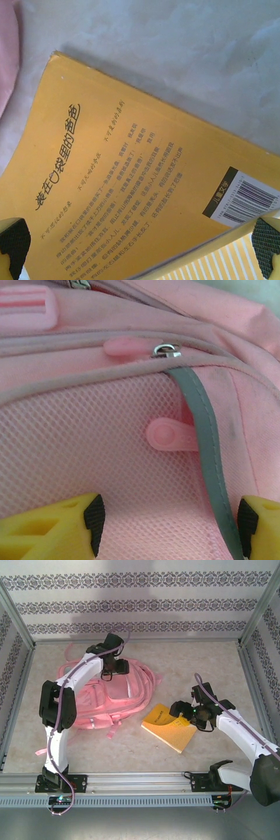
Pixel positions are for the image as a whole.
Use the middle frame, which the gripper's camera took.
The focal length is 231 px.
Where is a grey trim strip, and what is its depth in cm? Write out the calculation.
Pixel: (202, 426)
Endpoints: (182, 367), (242, 547)
Span in the image = √((242 − 182)² + (547 − 367)²) = 190 px
Actual span ≈ 7.8 cm
Depth = focal length × actual span ÷ span in the image = 231 × 7.8 ÷ 190 = 9.5 cm
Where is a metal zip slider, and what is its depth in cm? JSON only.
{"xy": [165, 350], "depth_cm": 10.9}
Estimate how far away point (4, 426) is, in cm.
8.2
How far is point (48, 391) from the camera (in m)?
0.09
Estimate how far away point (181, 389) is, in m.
0.10
